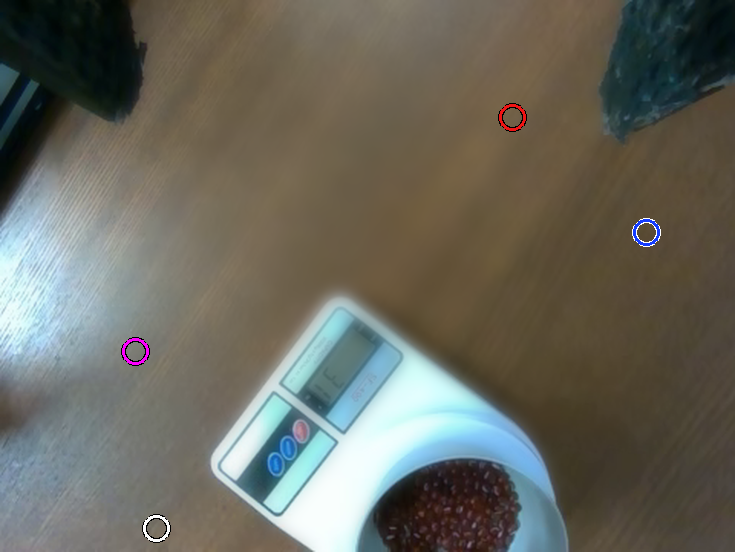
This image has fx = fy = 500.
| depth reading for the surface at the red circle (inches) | 13.2 |
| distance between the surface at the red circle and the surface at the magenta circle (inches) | 12.0 |
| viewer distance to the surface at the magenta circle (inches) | 13.6 |
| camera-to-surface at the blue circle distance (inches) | 13.7 |
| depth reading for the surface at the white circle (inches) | 14.2 |
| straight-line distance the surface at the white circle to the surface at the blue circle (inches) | 16.1 |
